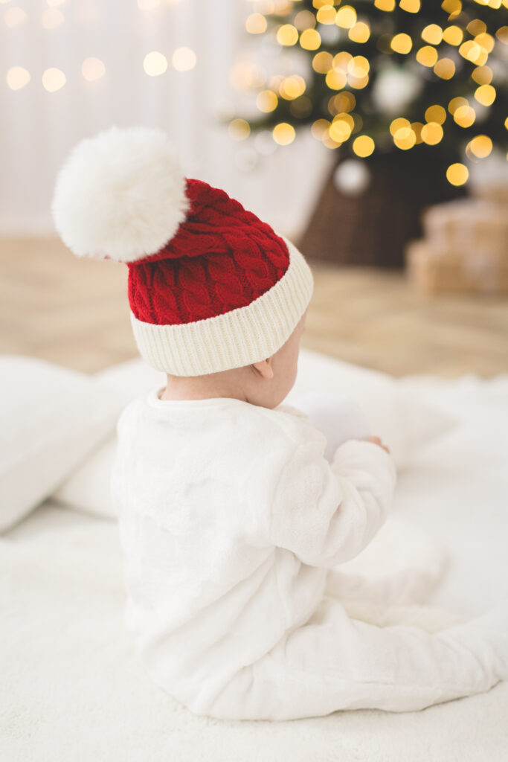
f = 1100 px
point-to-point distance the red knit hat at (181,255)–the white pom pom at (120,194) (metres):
0.08
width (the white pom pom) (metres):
0.12
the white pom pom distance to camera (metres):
0.93
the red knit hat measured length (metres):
0.25
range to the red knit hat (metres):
0.96
